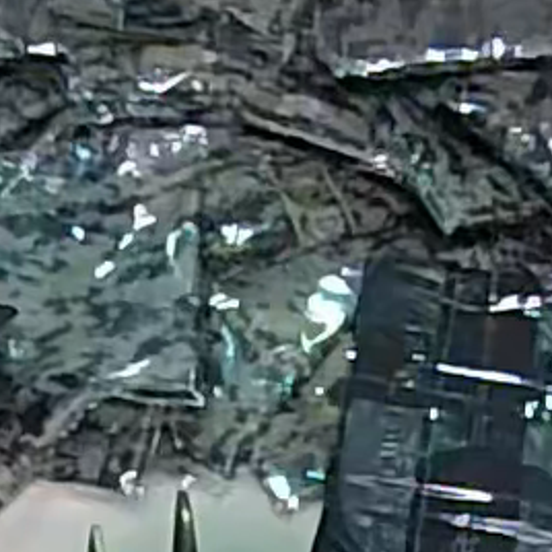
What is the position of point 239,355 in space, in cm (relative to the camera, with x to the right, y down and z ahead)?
(-1.7, 3.8, 57.8)

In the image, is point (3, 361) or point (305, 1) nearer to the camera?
point (3, 361)

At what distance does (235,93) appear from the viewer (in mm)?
595

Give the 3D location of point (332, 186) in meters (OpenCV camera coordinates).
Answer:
(0.029, -0.045, 0.626)

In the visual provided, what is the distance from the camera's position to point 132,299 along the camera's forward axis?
56.9 cm

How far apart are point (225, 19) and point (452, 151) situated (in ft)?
0.41

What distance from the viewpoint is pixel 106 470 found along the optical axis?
1.813 feet

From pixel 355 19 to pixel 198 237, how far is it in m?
0.13

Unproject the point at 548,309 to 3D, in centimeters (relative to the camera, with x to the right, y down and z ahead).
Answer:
(12.9, 1.6, 57.8)

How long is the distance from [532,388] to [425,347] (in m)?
0.05

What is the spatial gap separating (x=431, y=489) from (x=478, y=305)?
0.321 ft

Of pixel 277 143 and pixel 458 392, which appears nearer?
pixel 458 392

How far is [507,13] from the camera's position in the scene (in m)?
0.61

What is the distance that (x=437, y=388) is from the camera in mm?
558

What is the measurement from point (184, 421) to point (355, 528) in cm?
9.4

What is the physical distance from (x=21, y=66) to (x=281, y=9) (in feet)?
0.48

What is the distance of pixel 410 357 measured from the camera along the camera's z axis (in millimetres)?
566

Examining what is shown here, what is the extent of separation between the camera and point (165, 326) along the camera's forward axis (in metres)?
0.56

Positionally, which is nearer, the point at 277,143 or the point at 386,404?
the point at 386,404

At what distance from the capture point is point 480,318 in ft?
1.90

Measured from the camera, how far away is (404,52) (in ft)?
1.93
